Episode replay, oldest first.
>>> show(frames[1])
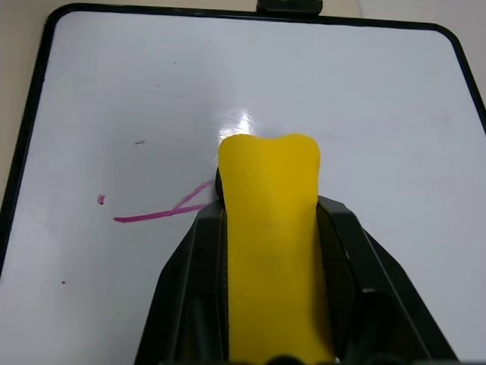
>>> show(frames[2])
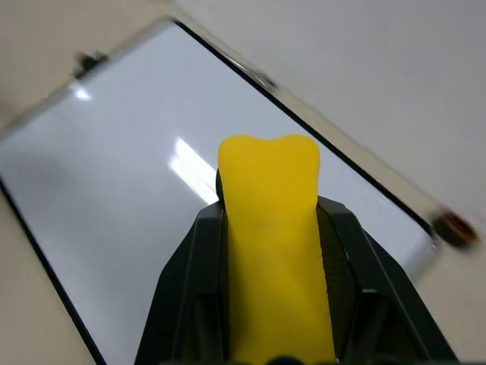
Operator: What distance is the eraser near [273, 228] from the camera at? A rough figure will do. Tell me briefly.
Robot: Maybe 9 cm.
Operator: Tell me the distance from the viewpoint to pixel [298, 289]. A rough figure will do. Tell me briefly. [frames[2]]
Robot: I'd say 8 cm.
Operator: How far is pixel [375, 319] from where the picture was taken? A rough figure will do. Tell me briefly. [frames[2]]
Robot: It's roughly 6 cm from the lens.
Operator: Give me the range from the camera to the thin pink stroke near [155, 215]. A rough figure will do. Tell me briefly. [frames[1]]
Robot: Roughly 11 cm.
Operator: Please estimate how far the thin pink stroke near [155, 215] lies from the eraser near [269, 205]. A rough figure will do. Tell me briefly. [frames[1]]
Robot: It comes to 4 cm.
